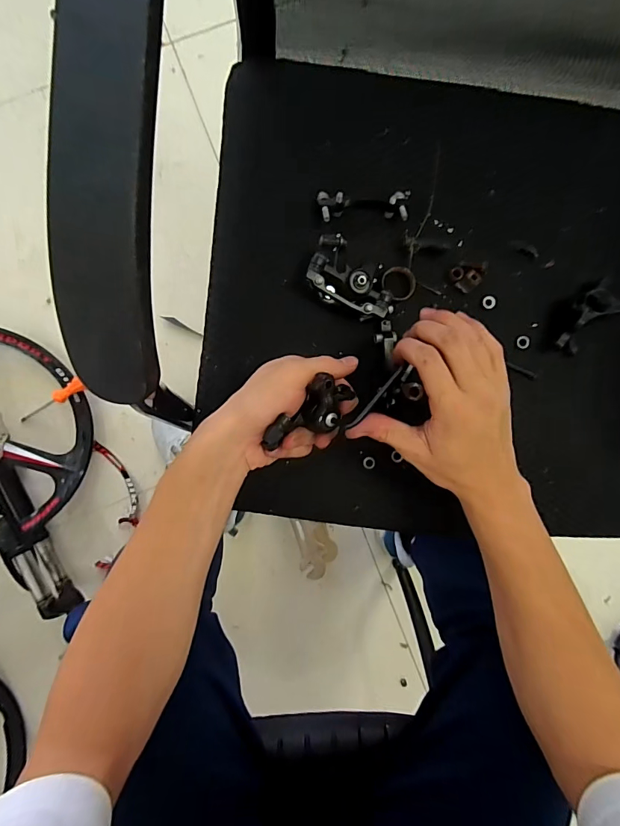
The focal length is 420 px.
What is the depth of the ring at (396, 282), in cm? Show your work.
Endpoints: (398, 266), (398, 302)
True size ≈ 3.5 cm
Size in the image = 302 − 266 = 36 px
Depth = focal length × true size ÷ size in the image = 420 × 3.5 ÷ 36 = 40.8 cm
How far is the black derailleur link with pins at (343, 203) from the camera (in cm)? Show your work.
Endpoints: (317, 207), (408, 206)
True size ≈ 8.6 cm
Size in the image = √((408 − 317)² + (207 − 206)²) = 91 px
Depth = focal length × true size ÷ size in the image = 420 × 8.6 ÷ 91 = 39.7 cm
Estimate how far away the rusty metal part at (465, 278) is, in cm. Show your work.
Endpoints: (449, 273), (485, 273)
True size ≈ 3.5 cm
Size in the image = 485 − 449 = 36 px
Depth = focal length × true size ÷ size in the image = 420 × 3.5 ÷ 36 = 40.8 cm
